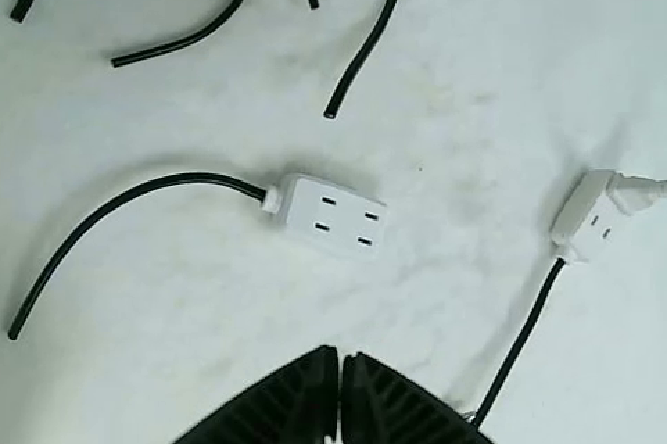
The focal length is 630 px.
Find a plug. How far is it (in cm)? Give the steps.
Location: (326, 214)
Edge pixels: (268, 192), (382, 237)
Apparent size = √((382 − 268)² + (237 − 192)²) = 123 px
Real size ≈ 5.3 cm
Depth = focal length × real size ÷ apparent size = 630 × 5.3 ÷ 123 = 27.1 cm
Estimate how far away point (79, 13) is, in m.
0.24
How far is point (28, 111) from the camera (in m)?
0.24
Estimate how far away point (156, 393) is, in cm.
26.8
